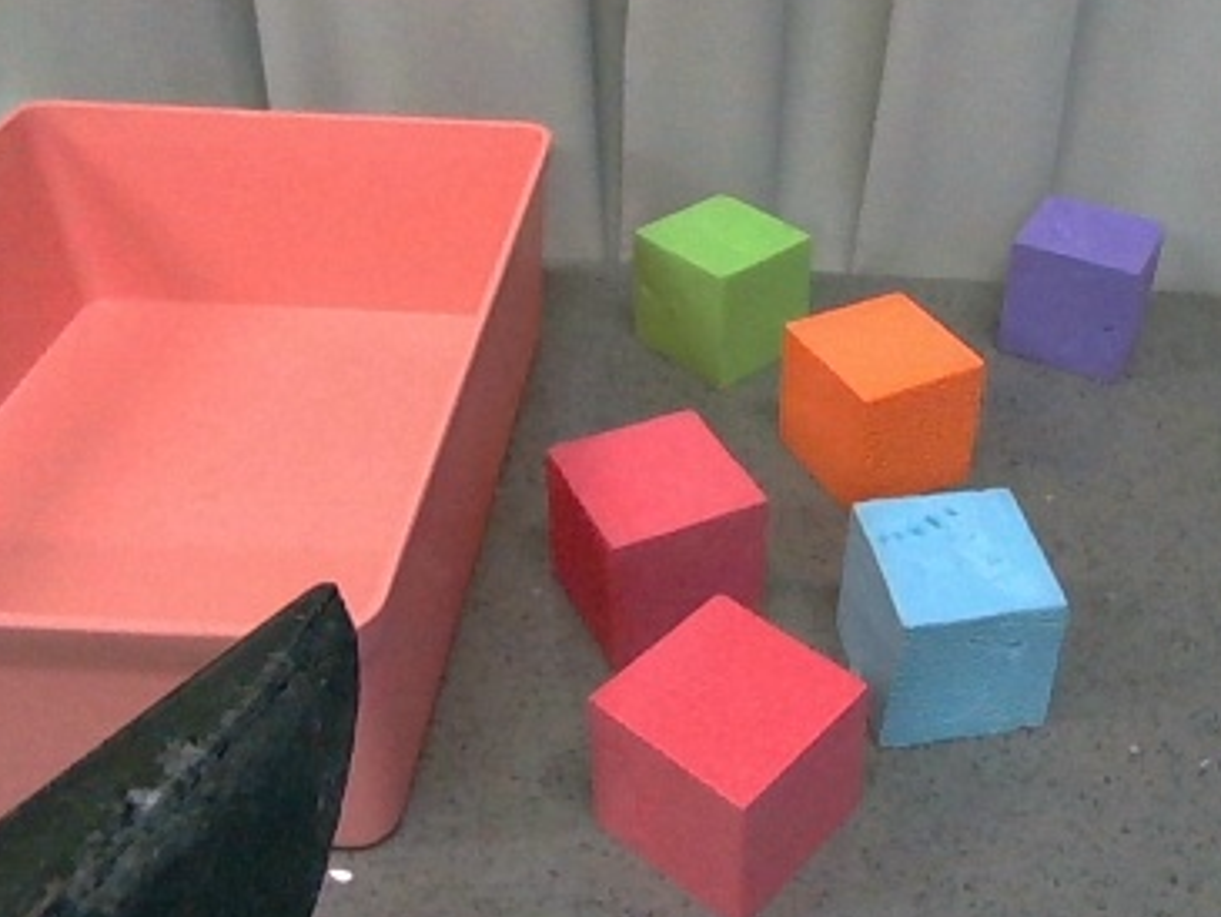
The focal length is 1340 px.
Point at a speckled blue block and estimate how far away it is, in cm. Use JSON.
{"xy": [951, 617], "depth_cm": 42.0}
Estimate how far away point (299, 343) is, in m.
0.636
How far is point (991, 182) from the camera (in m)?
0.691
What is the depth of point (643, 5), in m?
0.641
